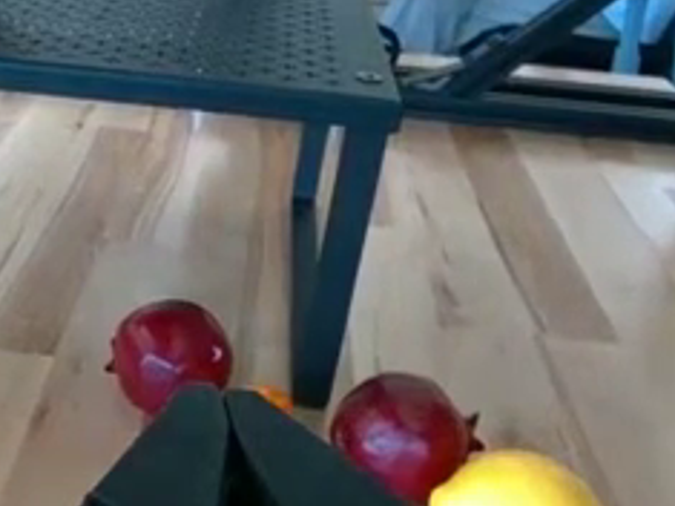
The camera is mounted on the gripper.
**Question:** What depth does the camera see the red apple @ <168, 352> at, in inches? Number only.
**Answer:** 14.1

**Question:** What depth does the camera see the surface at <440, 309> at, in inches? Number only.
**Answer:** 19.5

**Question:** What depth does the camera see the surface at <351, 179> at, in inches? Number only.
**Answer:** 13.8

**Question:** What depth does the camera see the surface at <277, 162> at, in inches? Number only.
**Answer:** 25.4

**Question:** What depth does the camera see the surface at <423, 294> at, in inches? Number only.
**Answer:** 19.9

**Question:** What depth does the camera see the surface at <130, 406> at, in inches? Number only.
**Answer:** 14.9

